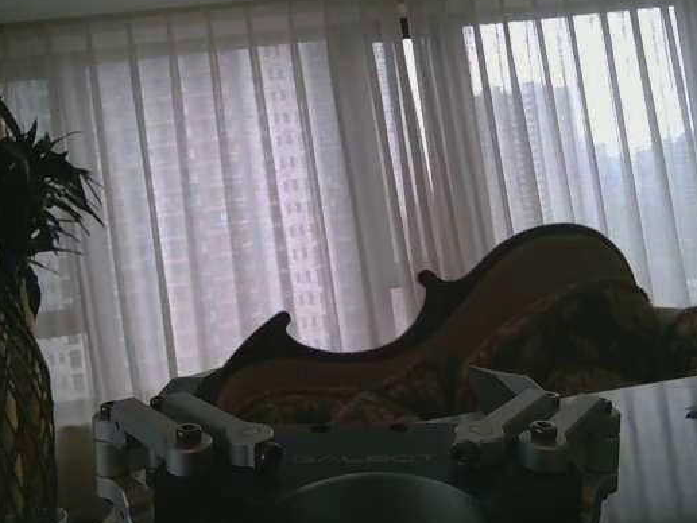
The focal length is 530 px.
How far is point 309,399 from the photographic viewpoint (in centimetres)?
168.8

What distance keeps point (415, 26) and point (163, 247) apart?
1.653 meters

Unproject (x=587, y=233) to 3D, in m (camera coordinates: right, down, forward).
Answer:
(0.886, -0.104, 2.023)

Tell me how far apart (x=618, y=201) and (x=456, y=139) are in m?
0.891

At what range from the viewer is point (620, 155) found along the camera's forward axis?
9.096 ft

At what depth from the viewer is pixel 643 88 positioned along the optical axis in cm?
280.5

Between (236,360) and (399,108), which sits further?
(399,108)

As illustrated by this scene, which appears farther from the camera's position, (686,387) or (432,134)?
(432,134)

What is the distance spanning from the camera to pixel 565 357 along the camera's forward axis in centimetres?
173.7

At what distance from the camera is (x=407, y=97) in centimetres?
263.6

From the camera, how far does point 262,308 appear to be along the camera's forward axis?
2485mm

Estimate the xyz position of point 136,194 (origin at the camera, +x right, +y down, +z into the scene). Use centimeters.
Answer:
(-99.1, -31.3, 242.7)

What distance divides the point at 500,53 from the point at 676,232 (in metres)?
1.281

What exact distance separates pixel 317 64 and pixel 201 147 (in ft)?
2.280

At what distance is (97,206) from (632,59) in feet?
9.133

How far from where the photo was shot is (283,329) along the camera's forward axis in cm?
194.4

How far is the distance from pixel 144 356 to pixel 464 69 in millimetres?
2090

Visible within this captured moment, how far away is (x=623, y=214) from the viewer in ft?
9.053

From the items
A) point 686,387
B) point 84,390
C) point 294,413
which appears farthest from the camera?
point 84,390

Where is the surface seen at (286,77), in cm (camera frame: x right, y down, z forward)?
(-30.2, -89.1, 254.4)

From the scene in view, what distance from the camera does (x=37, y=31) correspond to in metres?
2.343

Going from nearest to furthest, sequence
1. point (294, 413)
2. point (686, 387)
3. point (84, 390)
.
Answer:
point (686, 387) < point (294, 413) < point (84, 390)

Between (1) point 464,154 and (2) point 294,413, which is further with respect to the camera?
(1) point 464,154
